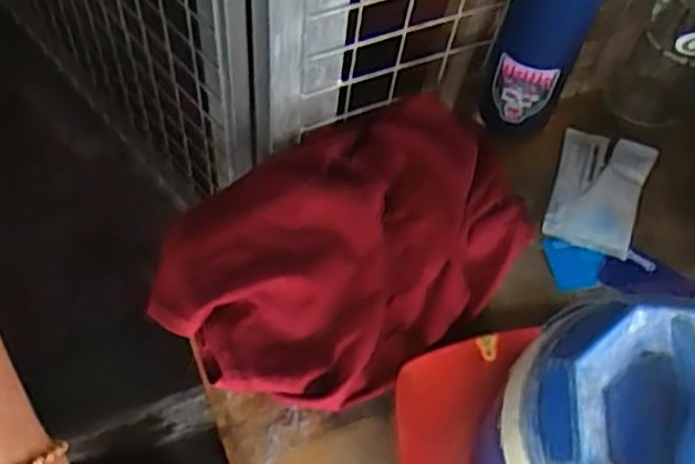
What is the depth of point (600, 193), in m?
0.737
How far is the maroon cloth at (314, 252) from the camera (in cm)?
71.3
